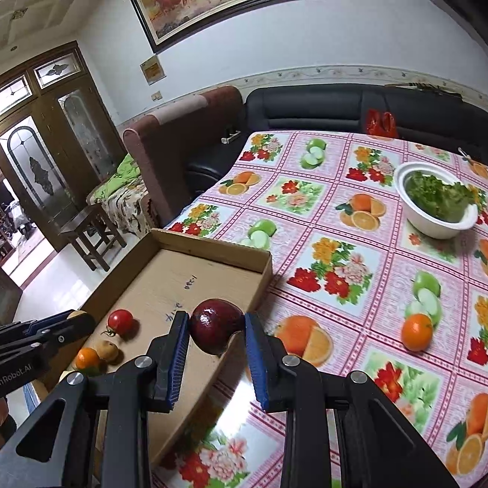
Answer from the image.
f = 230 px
Starting at the tomato at (119, 319) and applying the offset to the dark red plum twice, on which side of the dark red plum do you land, right or left? -> right
If the arm must stay on the far side of the dark red plum from the tan fruit at (107, 349), which side of the dark red plum should it be on, left or right? -> right
Were the two exactly the same model, which would appear tinier in this gripper's view, the dark red plum or the tomato at (119, 319)? -> the tomato
Which would a lidar pulse from the camera bounce back from sooner: the tan fruit at (107, 349) or the dark red plum? -> the dark red plum
